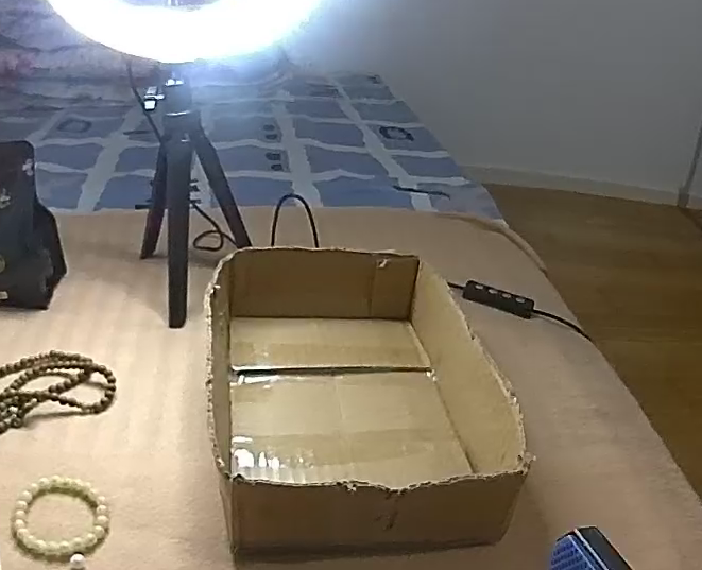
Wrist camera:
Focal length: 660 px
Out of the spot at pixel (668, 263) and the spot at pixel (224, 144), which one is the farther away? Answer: the spot at pixel (668, 263)
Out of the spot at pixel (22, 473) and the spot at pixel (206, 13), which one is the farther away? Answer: the spot at pixel (206, 13)
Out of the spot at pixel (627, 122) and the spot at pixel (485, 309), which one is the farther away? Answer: the spot at pixel (627, 122)
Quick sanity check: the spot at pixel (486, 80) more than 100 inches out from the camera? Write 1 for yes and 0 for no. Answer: 0
